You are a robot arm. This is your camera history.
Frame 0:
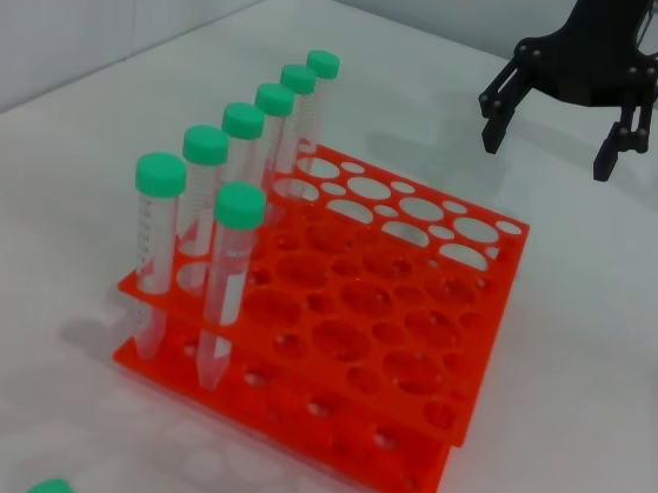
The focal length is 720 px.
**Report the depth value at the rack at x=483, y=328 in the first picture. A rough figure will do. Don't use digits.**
fifteen inches

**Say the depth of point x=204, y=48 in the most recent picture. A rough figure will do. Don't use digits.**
twenty-eight inches

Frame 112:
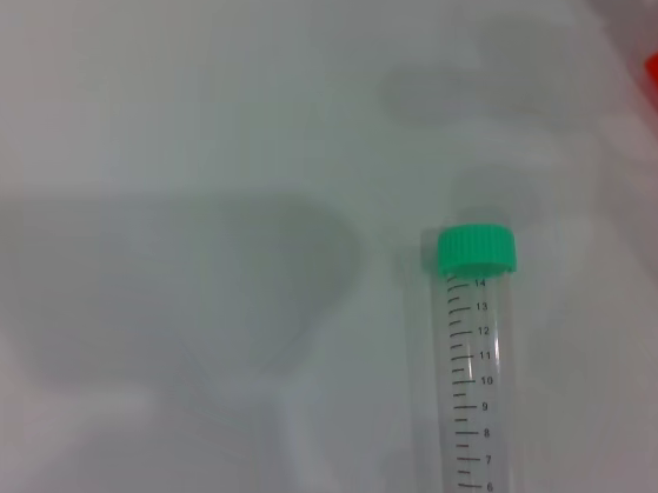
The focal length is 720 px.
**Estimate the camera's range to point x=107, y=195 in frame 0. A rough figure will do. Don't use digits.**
nineteen inches

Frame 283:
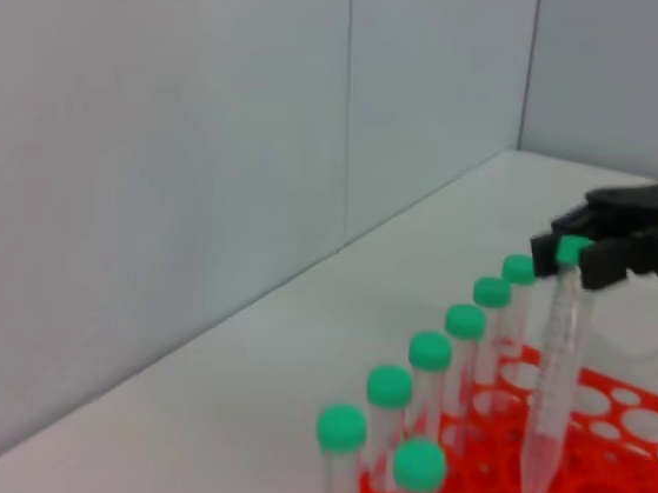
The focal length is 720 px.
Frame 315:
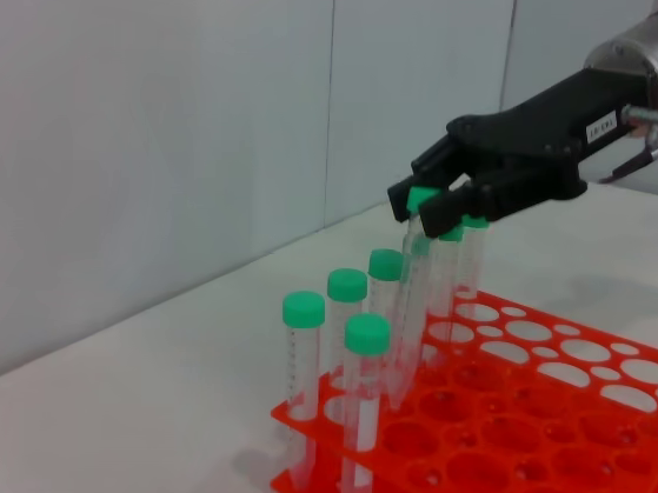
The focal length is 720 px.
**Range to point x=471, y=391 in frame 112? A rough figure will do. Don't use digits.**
eight inches

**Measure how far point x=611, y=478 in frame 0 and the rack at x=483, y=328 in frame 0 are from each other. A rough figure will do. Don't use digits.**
four inches

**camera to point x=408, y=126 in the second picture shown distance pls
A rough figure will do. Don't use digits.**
eight inches

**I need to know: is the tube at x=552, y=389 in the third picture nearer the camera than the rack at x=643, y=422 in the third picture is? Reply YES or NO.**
YES

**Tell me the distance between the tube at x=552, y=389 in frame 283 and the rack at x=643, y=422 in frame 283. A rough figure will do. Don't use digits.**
five inches

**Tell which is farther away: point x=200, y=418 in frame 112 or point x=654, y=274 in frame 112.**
point x=654, y=274 in frame 112

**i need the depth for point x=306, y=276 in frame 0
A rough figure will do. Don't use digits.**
fifteen inches

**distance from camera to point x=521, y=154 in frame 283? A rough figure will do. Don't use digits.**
thirty-seven inches

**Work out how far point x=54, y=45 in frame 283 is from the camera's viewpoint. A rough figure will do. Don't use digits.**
fifteen inches

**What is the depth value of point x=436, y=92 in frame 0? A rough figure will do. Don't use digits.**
thirty inches

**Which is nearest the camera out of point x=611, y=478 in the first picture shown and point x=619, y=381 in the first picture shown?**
point x=611, y=478 in the first picture shown

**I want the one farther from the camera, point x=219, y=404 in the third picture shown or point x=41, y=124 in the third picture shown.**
point x=219, y=404 in the third picture shown

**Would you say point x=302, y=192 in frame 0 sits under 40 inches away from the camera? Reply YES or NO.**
YES

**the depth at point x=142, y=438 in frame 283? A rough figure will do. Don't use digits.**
eighteen inches

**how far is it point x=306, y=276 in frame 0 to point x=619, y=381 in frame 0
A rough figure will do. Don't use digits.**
eight inches

